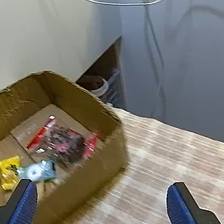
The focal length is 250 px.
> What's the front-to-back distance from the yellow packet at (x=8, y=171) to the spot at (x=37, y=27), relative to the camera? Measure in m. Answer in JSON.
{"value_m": 0.192}
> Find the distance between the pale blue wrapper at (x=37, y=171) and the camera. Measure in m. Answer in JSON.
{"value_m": 0.269}
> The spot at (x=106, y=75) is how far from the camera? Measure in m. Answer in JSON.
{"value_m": 0.833}
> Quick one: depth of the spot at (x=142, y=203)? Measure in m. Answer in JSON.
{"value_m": 0.244}
